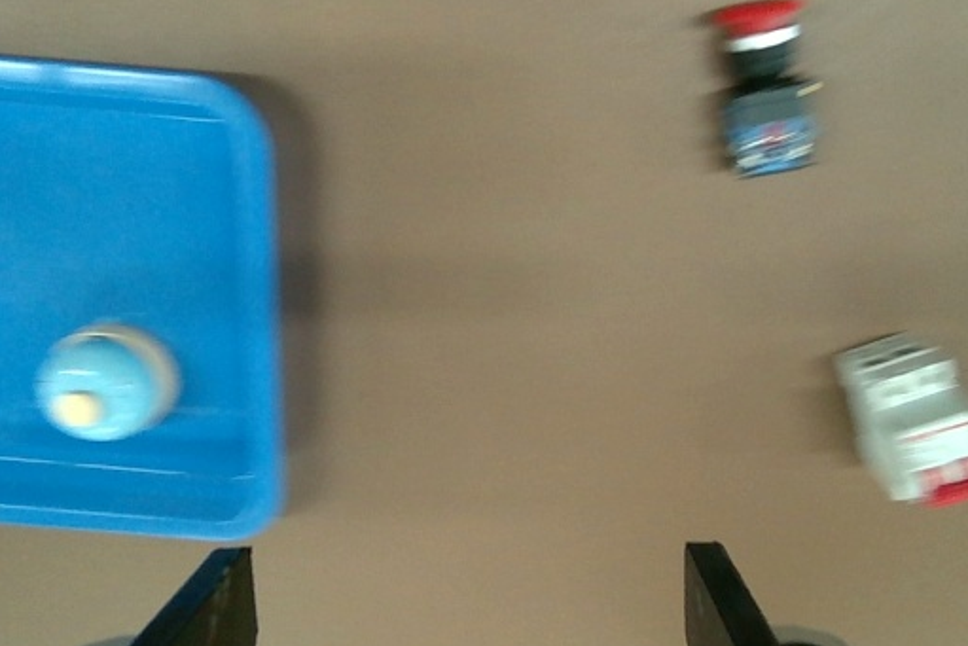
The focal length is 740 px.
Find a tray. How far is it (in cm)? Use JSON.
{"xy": [97, 251], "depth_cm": 39.5}
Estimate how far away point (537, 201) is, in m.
0.385
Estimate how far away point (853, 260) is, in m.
0.394
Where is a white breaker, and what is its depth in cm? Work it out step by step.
Location: (915, 427)
Endpoints: (896, 334), (943, 502)
Size in the image = √((943 - 896)² + (502 - 334)²) = 174 px
Physical size ≈ 8.9 cm
Depth = focal length × physical size / size in the image = 740 × 8.9 / 174 = 37.9 cm
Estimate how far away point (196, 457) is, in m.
0.437
